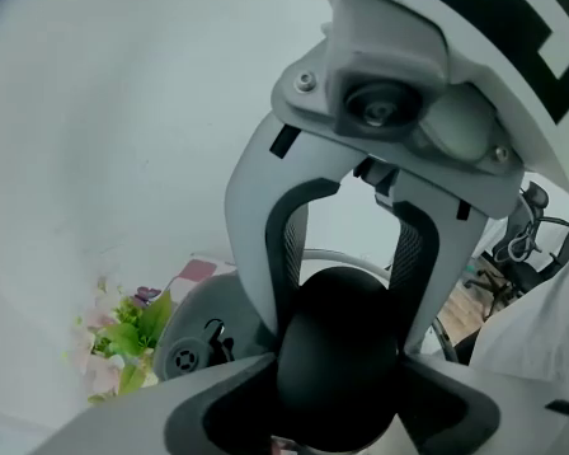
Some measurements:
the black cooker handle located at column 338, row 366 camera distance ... 0.067 metres
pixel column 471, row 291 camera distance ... 1.175 metres
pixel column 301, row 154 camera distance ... 0.084 metres
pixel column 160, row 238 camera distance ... 0.437 metres
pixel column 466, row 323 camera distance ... 0.953 metres
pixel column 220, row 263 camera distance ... 0.478 metres
